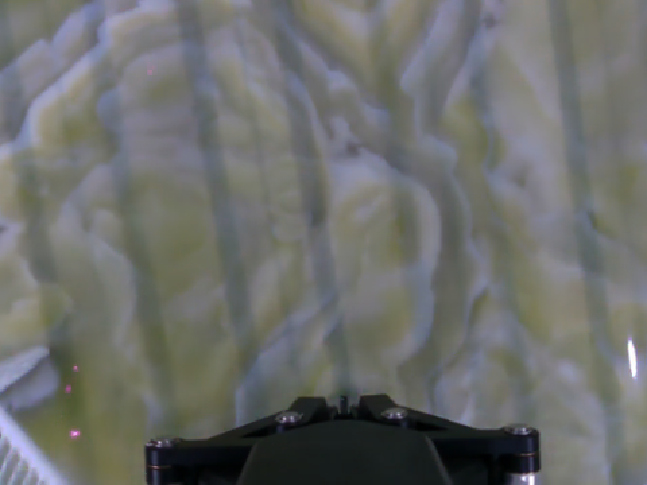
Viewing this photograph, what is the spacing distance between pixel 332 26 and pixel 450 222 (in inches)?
3.97

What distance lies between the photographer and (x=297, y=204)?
0.27 m

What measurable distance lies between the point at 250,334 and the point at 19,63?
0.15 m

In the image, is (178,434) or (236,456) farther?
(178,434)

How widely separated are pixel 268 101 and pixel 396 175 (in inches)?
2.56

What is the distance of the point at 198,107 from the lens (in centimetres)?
26.9

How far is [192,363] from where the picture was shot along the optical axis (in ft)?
0.91

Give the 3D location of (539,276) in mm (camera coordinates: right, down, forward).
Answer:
(98, 16, 274)

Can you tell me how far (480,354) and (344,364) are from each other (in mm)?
63

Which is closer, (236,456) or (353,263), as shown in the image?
(236,456)

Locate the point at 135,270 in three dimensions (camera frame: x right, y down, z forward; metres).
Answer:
(-0.083, 0.012, 0.274)

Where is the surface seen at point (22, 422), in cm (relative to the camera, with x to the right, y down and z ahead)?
(-13.5, 8.1, 27.9)

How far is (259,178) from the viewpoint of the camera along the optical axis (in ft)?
0.89

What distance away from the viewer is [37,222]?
0.893ft

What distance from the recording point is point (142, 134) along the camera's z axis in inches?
10.61

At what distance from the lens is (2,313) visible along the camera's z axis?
275 mm

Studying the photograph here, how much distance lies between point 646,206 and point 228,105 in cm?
19.2

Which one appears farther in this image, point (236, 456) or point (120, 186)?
point (120, 186)

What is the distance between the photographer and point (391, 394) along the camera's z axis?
27.8cm

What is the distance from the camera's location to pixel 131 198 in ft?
0.89

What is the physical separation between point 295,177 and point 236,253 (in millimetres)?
43
